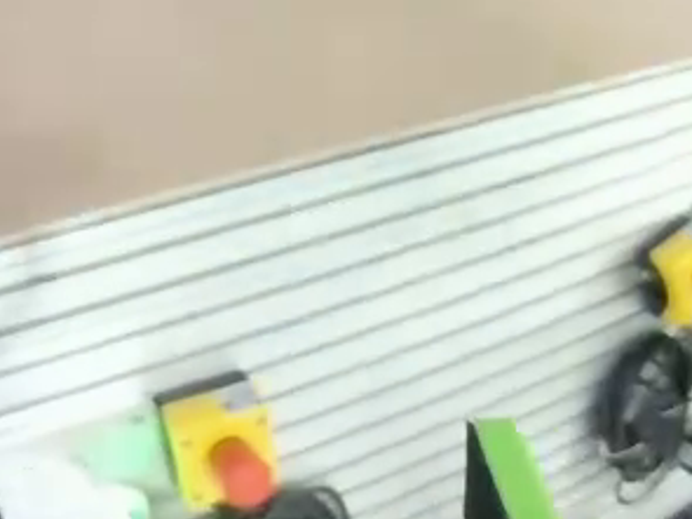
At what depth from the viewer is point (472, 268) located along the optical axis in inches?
28.81

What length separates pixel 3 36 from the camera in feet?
1.228

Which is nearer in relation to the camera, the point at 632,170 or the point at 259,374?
the point at 259,374

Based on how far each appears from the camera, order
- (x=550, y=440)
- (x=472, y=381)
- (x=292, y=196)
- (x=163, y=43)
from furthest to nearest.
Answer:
(x=550, y=440) > (x=472, y=381) > (x=292, y=196) > (x=163, y=43)

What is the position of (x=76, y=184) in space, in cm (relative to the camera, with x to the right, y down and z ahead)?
(-13.6, -3.8, 41.5)

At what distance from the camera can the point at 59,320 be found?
576 millimetres

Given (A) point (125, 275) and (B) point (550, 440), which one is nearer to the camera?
(A) point (125, 275)

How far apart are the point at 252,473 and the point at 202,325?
0.122 m

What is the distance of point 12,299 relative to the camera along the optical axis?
555 millimetres

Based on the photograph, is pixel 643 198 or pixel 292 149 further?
pixel 643 198

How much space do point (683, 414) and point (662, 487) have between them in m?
0.123

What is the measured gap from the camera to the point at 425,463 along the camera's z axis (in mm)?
780

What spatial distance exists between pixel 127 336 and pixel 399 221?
232mm

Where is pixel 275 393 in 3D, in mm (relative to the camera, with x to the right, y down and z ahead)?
(-55, 107, 677)

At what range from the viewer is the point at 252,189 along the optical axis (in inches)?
24.15

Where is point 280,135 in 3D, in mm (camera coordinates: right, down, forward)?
(-35, -67, 459)

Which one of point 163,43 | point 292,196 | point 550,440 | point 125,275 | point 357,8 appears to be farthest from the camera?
point 550,440

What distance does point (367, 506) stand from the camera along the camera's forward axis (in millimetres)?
763

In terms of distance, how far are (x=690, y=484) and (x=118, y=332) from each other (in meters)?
0.758

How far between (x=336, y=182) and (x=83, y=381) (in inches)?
9.47

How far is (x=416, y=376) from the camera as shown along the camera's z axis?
2.429 ft

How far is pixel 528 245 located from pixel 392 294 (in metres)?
0.142

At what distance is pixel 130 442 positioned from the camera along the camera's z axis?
2.025 feet
